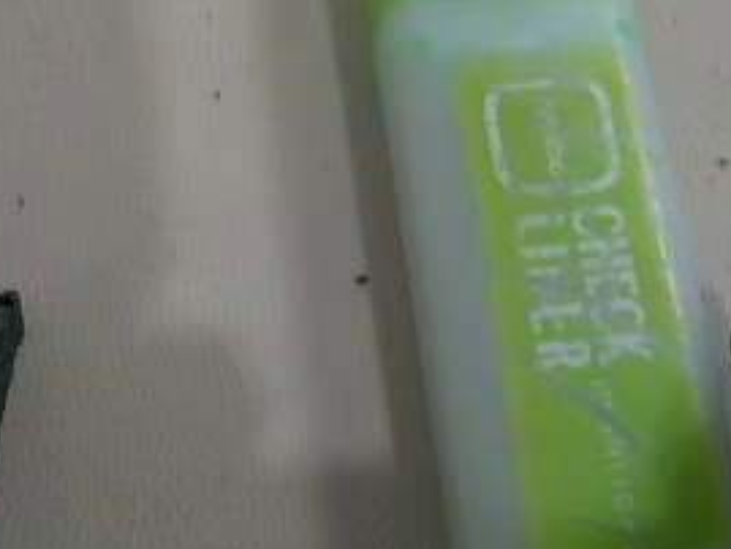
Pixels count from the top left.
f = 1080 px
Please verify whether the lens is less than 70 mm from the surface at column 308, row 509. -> no
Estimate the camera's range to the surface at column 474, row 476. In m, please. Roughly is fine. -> 0.09
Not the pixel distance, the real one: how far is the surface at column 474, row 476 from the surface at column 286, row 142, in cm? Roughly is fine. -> 4
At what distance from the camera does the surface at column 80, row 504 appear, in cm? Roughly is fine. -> 10
